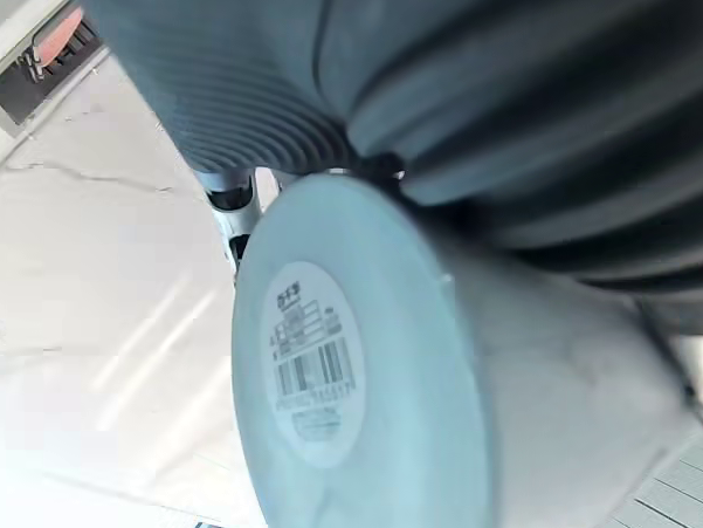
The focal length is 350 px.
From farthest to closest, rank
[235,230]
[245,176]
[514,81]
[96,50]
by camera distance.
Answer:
[96,50]
[235,230]
[245,176]
[514,81]

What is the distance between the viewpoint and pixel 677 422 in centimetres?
6.2

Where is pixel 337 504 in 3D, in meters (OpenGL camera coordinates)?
(-0.003, -0.047, -0.068)

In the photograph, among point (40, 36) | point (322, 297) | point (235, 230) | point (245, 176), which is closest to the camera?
point (322, 297)

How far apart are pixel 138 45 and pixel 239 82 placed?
0.056ft

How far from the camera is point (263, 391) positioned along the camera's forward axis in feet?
0.300

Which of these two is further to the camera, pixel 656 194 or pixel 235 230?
pixel 235 230

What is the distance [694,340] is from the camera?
64 mm

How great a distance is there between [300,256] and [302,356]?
2.2cm

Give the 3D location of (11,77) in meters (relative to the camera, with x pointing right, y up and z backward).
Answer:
(-0.412, 0.225, -0.424)

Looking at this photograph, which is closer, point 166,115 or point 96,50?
point 166,115

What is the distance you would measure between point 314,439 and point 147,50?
8.1cm

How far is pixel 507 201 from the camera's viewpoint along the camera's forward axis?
58mm

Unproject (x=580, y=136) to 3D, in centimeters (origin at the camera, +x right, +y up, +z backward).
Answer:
(3.3, 1.8, -5.1)

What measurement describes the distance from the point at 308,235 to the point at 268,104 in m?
0.027

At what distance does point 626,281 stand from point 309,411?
66mm

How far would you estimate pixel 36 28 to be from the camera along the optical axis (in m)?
0.397

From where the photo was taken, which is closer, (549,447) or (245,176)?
(549,447)

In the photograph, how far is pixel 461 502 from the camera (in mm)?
50

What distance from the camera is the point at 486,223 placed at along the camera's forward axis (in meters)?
0.060

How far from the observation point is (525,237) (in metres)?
0.059

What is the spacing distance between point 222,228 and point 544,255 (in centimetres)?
10.1

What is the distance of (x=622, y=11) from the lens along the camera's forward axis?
0.043 meters
